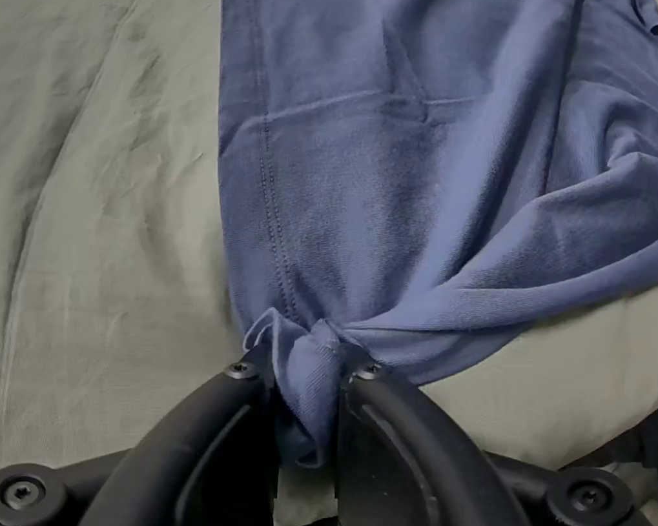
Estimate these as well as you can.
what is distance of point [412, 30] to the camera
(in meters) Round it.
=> 0.17 metres
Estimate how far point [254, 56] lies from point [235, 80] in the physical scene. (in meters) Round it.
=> 0.02 metres
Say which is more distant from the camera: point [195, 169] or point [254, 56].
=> point [254, 56]
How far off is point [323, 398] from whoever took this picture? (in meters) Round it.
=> 0.09 metres
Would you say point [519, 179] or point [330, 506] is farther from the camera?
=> point [519, 179]
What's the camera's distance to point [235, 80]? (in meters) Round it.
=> 0.14 metres
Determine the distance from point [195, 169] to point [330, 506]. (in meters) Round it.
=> 0.12 metres
